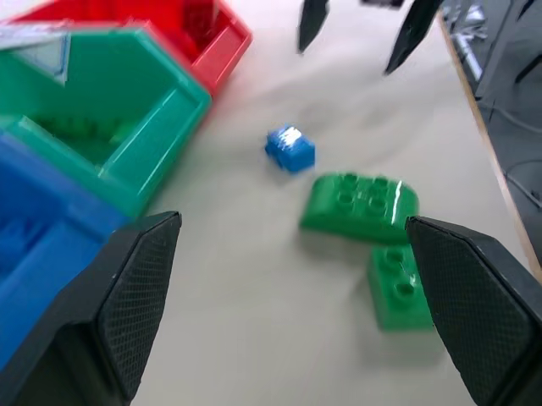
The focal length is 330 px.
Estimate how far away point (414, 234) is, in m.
0.099
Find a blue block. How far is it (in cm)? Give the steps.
Position in the image: (289, 148)
Endpoints: (273, 132), (309, 167)
Apparent span = sqrt((309 - 273)^2 + (167 - 132)^2) = 50 px
True span ≈ 3.7 cm
Distance from the camera = focal length * true span / apparent span = 330 * 3.7 / 50 = 24.4 cm
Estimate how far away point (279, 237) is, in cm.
19.9
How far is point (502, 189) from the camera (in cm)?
20.7
